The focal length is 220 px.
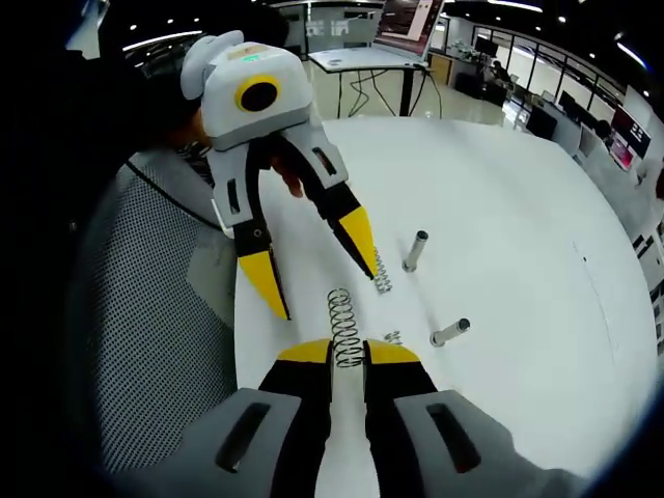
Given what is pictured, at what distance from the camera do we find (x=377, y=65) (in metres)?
0.37

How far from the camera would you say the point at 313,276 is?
0.782ft

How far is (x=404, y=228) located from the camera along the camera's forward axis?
0.27 m

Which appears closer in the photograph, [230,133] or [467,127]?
[230,133]

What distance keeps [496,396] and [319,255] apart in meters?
0.26

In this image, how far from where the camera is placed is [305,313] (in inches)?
8.43

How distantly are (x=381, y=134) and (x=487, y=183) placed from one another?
0.24m

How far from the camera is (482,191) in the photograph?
0.32 m

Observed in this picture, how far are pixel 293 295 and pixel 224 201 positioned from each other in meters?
0.13

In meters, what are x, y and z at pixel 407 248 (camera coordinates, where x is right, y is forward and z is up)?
(0.080, 0.256, -0.002)

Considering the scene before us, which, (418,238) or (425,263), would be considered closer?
(418,238)

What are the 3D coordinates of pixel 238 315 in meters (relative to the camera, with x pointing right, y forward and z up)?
(-0.111, 0.212, -0.075)

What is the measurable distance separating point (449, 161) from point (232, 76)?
0.40 m

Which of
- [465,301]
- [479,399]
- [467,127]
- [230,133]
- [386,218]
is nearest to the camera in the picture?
[230,133]

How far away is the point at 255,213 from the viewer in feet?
0.46

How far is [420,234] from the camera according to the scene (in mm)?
195

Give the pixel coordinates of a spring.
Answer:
(347,330)

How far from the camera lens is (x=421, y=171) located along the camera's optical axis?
0.34 metres
